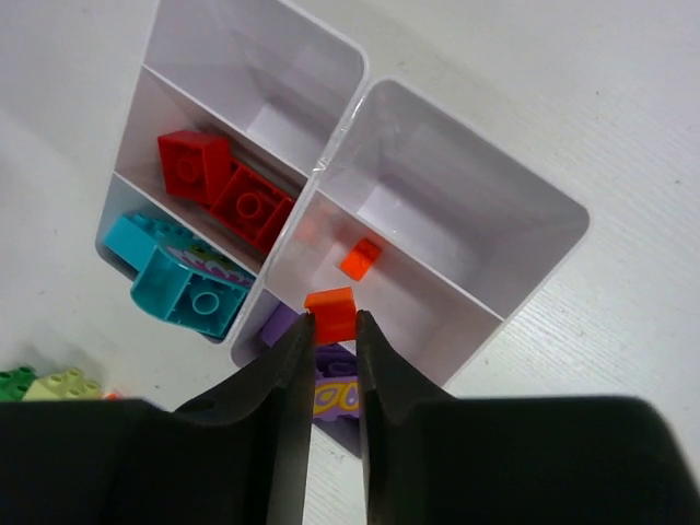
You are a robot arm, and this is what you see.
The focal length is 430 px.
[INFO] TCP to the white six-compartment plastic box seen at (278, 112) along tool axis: 18.7 centimetres
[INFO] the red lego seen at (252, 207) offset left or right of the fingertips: 4.8 centimetres left
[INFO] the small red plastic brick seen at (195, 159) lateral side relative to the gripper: Left
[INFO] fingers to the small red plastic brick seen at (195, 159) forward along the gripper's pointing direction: 10.3 centimetres
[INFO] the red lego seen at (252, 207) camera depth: 23.2 centimetres
